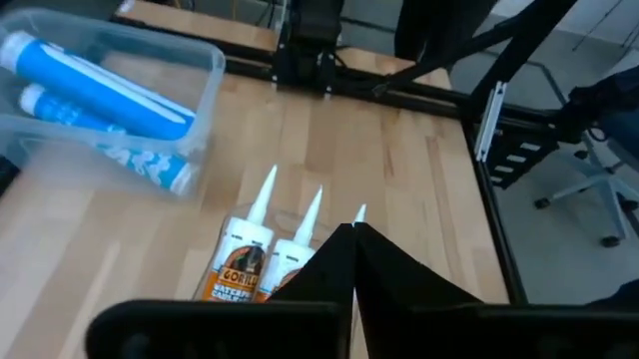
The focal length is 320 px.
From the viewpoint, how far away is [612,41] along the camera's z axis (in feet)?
10.283

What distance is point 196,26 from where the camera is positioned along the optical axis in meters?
0.700

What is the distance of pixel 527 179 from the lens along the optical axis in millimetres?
2010

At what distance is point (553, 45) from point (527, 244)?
2525mm

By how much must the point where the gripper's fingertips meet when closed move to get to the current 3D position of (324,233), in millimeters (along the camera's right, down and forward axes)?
(-6, 58, 382)

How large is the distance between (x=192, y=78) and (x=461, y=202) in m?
0.542

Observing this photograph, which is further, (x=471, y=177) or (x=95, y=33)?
(x=471, y=177)

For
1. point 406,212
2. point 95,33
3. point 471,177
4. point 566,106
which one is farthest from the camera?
point 566,106

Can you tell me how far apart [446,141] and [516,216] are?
142.7 cm

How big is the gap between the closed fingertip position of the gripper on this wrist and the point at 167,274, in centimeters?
38.0

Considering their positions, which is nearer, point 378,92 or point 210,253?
point 210,253

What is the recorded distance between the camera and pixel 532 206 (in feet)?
6.176

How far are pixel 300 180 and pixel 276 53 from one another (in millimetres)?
302

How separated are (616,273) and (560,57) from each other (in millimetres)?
2225

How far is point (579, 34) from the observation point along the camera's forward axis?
3202 mm

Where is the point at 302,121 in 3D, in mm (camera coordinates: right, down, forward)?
(-39, -118, 618)

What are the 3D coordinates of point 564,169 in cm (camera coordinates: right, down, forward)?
(162.9, -9.5, 215.3)

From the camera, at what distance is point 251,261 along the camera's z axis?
13.31 inches

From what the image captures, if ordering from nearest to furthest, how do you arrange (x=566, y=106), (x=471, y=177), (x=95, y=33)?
1. (x=95, y=33)
2. (x=471, y=177)
3. (x=566, y=106)

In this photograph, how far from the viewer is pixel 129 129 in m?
0.424

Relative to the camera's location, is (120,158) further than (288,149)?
No

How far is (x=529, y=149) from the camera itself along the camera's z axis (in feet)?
2.541

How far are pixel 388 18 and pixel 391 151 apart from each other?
2687 mm

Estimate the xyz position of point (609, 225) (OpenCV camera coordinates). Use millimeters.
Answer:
(1728, 257, 1924)

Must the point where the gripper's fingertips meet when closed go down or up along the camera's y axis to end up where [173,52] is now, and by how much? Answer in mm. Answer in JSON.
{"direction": "up", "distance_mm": 195}

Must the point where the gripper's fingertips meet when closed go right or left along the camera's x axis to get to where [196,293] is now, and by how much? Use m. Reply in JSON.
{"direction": "left", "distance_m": 0.169}

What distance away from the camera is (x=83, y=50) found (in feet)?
1.421
